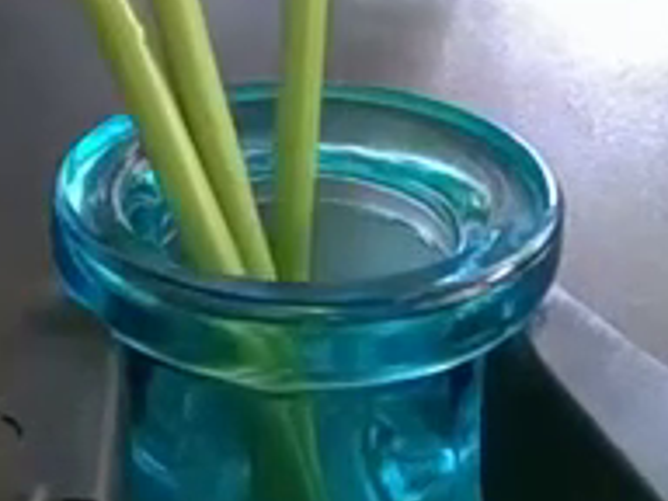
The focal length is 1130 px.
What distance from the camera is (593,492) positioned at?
0.246 ft

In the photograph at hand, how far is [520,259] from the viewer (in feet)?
0.309

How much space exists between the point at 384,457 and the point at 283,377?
1.3 cm

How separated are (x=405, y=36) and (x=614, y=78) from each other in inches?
2.86

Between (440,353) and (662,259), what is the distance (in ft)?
0.755

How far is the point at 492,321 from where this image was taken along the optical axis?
0.091m

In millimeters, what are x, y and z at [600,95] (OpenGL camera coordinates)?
(86, 51, -373)

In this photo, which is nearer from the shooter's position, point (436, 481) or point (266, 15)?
point (436, 481)

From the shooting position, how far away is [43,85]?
1.195ft

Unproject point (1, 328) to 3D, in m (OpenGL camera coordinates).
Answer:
(-0.082, -0.019, -0.276)

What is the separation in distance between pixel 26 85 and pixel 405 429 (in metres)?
0.297

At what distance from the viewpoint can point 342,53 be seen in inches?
15.19

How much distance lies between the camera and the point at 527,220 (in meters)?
0.100

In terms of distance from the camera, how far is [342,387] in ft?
0.298

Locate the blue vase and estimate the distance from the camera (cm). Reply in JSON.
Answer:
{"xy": [307, 339], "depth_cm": 8.8}

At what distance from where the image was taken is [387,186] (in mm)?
112

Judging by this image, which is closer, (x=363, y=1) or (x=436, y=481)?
(x=436, y=481)
